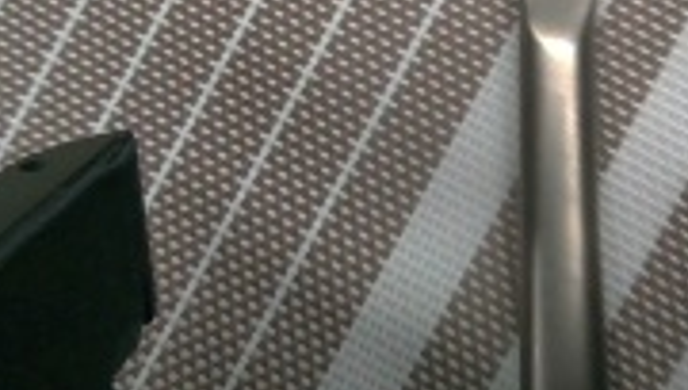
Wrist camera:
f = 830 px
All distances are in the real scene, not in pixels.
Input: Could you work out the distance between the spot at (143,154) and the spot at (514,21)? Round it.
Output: approx. 0.06 metres
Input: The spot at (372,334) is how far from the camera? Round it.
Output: approx. 0.13 metres
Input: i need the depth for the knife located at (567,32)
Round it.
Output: approx. 0.12 metres
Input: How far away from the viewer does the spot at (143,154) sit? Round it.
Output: approx. 0.14 metres
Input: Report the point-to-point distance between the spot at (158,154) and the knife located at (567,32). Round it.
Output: approx. 0.07 metres
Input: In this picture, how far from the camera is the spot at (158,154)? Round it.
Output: approx. 0.14 metres
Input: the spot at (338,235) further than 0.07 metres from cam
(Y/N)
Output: Y
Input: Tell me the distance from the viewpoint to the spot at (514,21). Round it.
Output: approx. 0.12 metres
